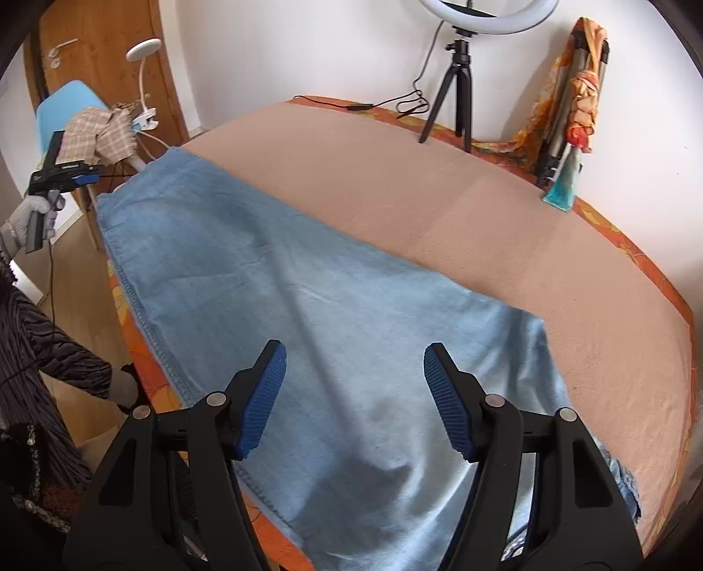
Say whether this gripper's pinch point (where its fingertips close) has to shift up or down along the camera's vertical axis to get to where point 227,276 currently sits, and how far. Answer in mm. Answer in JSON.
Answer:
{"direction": "up", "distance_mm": 36}

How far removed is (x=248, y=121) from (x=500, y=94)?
56.7 cm

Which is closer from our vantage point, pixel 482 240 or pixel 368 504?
pixel 368 504

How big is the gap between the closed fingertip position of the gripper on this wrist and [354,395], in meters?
0.072

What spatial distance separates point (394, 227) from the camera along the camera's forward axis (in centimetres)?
29.5

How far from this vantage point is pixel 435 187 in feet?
1.126

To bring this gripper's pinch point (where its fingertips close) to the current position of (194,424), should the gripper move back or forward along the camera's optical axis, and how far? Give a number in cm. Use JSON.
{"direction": "back", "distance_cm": 7.1}

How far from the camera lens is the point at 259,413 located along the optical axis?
0.253 ft

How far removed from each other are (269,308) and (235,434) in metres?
0.171

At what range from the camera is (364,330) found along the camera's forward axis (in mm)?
211

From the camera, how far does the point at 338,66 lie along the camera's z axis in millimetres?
548

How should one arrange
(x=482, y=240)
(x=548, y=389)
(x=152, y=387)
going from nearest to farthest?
(x=548, y=389) < (x=152, y=387) < (x=482, y=240)

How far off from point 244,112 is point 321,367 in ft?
3.963

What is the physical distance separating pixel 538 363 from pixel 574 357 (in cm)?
7.6

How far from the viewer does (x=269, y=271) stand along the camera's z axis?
0.795 feet

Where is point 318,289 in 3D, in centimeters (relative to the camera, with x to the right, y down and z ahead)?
(-2.8, 1.0, 22.6)

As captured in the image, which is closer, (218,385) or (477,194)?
(218,385)

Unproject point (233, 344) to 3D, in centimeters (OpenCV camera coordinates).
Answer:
(-10.0, 5.7, 20.8)

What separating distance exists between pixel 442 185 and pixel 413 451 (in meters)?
0.323

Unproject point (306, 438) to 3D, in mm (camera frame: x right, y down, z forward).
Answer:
(-32, 113, 164)

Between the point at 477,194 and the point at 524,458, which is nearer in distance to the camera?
the point at 524,458

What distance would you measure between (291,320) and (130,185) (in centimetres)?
50.0

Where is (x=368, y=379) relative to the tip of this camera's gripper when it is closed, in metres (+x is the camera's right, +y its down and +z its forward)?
(0.011, 0.039, 0.060)

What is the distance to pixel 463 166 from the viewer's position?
15.13 inches

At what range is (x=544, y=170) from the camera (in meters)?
0.327

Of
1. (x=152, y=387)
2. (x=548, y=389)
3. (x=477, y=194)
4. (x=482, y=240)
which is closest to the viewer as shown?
(x=548, y=389)

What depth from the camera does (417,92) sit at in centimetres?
47.8
